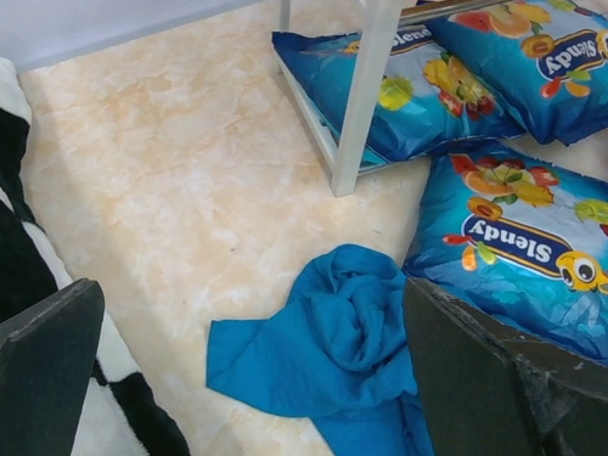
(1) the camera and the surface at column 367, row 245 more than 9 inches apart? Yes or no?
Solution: Yes.
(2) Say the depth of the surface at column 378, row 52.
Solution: 13.8 inches.
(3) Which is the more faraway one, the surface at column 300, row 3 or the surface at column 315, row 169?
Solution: The surface at column 300, row 3.
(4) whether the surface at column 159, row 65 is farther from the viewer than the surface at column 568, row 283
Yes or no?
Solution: Yes.
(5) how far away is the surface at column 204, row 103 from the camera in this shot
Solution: 21.4 inches.
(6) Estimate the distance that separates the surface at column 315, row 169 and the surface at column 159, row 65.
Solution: 8.7 inches.
